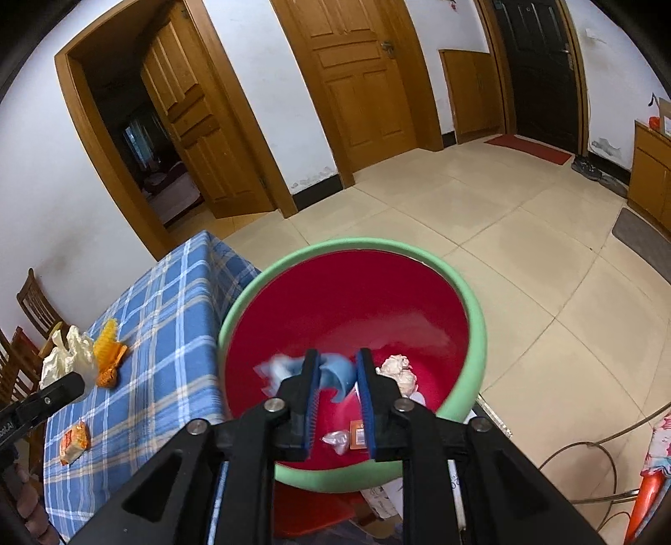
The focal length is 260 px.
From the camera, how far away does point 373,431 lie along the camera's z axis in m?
0.070

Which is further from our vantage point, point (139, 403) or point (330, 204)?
point (330, 204)

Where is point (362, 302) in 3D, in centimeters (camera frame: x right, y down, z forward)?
(3.3, 1.4, 32.7)

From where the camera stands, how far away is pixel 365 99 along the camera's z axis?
1518 mm

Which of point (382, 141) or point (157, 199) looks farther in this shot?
point (157, 199)

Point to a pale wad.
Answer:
[397, 371]

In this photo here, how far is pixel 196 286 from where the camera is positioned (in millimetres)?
280

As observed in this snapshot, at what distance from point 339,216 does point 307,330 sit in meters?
1.205

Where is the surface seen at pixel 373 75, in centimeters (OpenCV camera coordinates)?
(27.9, -162.4, 141.2)

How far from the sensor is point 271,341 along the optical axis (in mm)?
301

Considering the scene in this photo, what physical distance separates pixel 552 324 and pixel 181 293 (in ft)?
3.141

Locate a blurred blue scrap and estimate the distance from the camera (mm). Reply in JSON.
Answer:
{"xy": [331, 371], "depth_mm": 118}

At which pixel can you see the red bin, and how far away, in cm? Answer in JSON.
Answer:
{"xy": [352, 294], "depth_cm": 31.9}

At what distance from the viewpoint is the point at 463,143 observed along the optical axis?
71.23 inches

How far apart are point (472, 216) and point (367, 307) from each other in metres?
1.054

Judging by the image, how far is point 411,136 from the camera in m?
1.854

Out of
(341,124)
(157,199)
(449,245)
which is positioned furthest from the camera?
(157,199)

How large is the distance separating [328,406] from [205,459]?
357mm

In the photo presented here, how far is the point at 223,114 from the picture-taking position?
4.146 feet

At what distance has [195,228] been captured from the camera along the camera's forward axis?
2284mm
